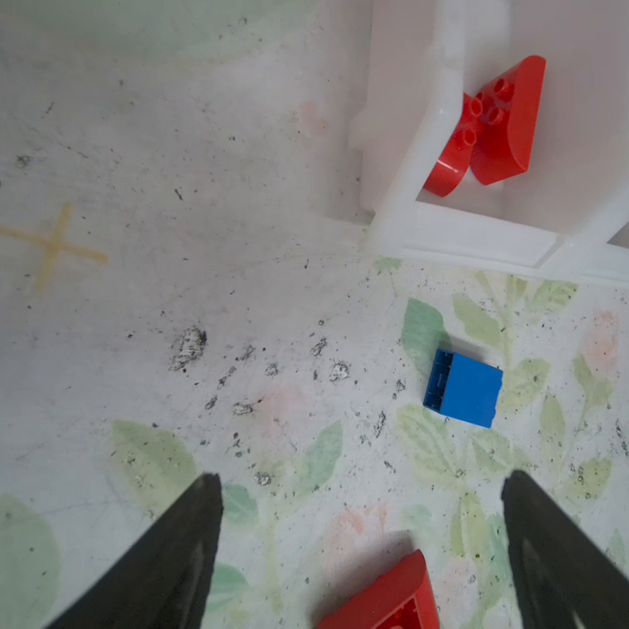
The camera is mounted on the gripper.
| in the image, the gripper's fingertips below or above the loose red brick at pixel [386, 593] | above |
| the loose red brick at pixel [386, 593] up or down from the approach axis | down |
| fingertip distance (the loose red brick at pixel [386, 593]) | 12cm |
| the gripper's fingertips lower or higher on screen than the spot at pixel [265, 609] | higher |
